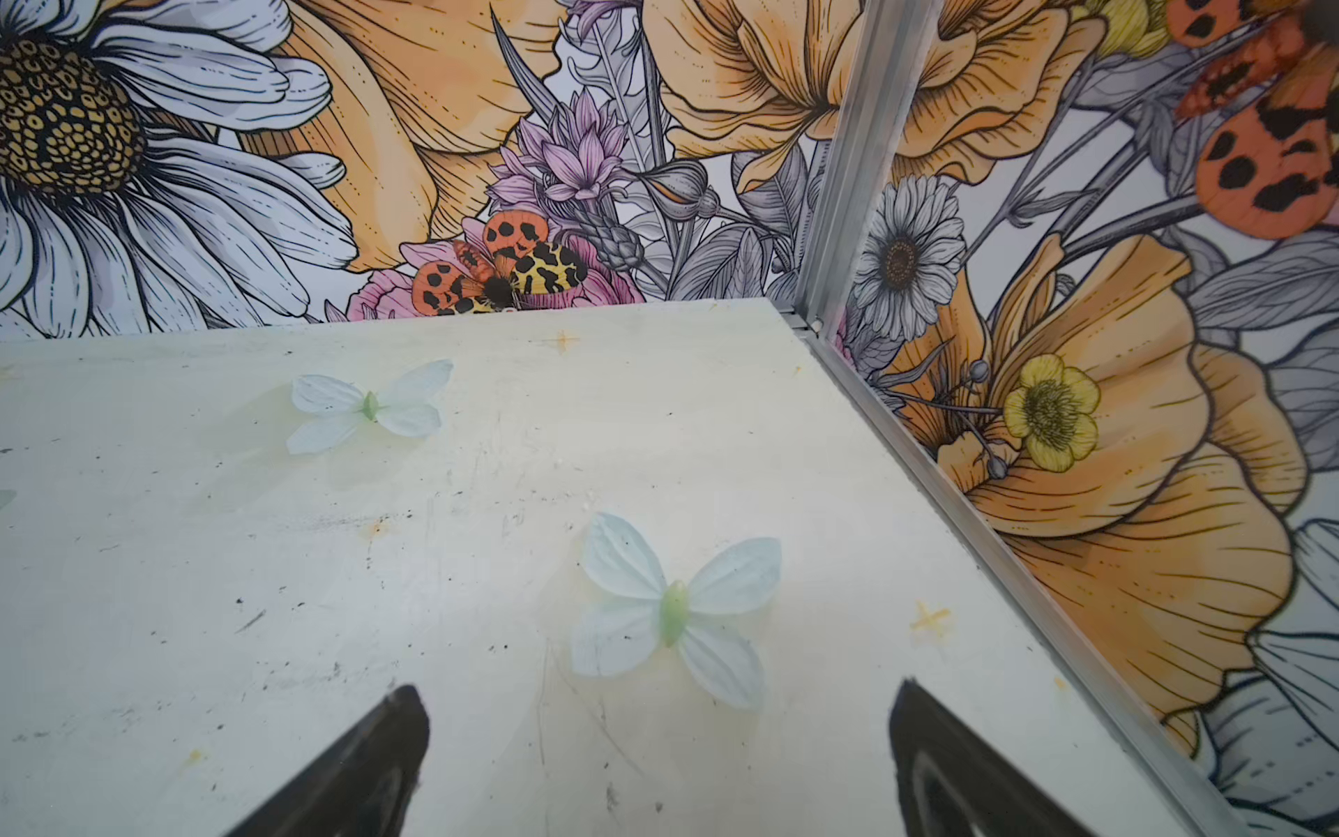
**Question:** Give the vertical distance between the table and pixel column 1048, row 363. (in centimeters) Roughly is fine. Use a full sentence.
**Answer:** Pixel column 1048, row 363 is 6 cm above the table.

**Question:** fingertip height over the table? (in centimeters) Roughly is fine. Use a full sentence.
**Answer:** The fingertips are 10 cm off the table.

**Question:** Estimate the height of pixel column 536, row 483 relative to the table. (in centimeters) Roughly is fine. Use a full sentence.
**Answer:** Relative to the table, the height of pixel column 536, row 483 is 0 cm.

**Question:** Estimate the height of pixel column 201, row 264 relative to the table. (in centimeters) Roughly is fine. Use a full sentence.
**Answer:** Pixel column 201, row 264 is 4 cm above the table.

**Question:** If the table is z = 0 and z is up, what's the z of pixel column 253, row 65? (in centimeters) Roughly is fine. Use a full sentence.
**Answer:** Measured up from the table, pixel column 253, row 65 is at 15 cm.

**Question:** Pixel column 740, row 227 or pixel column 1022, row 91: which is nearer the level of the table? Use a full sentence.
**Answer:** The one that's lower is pixel column 740, row 227.

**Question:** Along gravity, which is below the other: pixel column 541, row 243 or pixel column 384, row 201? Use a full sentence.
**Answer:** The one that's lower is pixel column 541, row 243.

